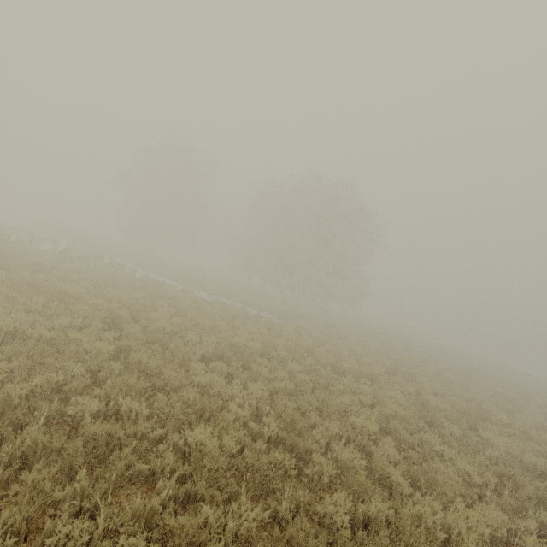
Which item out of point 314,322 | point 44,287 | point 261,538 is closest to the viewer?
point 261,538

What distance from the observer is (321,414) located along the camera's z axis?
7.20 meters

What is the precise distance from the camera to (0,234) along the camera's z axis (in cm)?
1655

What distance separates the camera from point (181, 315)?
11.3 m

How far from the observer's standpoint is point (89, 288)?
38.3 ft

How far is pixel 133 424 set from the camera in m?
4.63

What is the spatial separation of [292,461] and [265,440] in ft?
3.24

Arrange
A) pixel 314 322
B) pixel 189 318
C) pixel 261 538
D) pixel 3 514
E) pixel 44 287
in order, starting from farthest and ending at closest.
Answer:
pixel 314 322
pixel 189 318
pixel 44 287
pixel 261 538
pixel 3 514

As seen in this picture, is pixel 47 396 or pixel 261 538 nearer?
pixel 261 538

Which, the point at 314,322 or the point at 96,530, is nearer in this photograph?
the point at 96,530

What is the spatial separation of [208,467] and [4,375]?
3.60m

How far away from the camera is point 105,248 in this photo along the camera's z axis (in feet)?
97.1

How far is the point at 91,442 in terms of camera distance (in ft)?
13.1

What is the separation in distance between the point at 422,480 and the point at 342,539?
2.40 m

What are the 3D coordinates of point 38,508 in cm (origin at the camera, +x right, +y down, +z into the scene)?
(-263, 262, 306)

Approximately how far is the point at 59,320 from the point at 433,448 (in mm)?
10248

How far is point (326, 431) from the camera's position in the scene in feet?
21.2

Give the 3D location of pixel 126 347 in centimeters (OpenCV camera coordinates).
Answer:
(-405, 204, 755)

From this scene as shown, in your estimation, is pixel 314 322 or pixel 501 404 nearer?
pixel 501 404

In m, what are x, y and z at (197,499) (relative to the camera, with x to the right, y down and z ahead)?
(-1.01, 3.03, 3.67)
